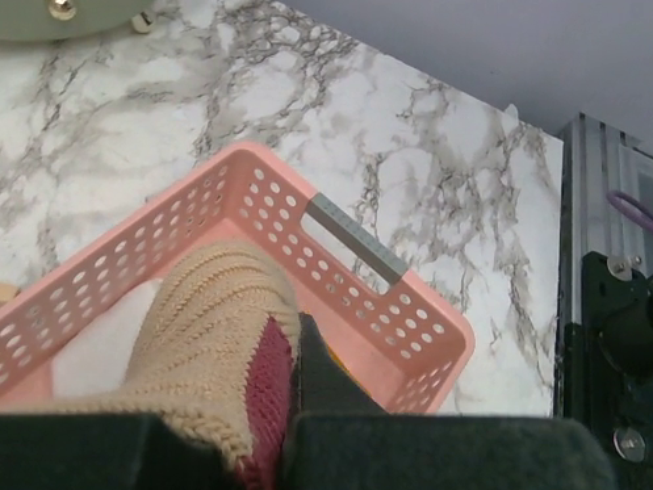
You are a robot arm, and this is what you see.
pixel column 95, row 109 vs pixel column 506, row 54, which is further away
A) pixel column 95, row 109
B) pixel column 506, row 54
B)
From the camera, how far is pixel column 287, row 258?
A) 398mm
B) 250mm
A)
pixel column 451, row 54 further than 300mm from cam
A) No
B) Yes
B)
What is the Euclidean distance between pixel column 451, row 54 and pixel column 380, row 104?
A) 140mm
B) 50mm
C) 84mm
A)
